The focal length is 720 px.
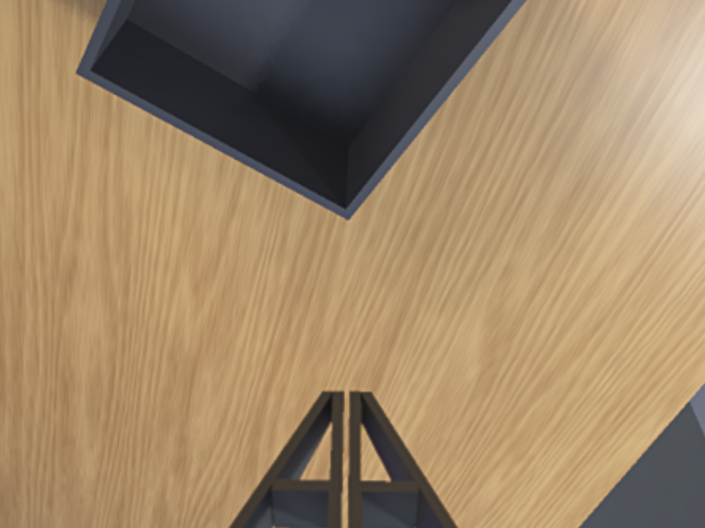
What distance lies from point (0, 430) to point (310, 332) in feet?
0.627

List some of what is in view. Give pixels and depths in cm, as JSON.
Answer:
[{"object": "tray", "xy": [308, 18], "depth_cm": 24.3}]

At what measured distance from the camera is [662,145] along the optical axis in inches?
10.84

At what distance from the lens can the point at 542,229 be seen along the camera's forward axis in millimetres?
302

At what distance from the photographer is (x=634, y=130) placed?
27.2cm

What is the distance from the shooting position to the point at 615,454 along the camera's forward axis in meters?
0.398

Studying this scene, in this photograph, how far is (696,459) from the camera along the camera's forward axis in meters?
1.442

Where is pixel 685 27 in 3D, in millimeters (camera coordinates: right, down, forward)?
(114, -81, 246)

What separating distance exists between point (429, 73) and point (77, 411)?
0.885 ft

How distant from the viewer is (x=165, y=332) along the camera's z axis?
0.344 metres

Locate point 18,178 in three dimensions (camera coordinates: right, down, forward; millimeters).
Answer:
(-136, -35, 290)

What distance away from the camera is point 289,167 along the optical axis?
240 mm

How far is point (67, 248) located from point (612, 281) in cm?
24.0

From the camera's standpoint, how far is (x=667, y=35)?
0.248 m
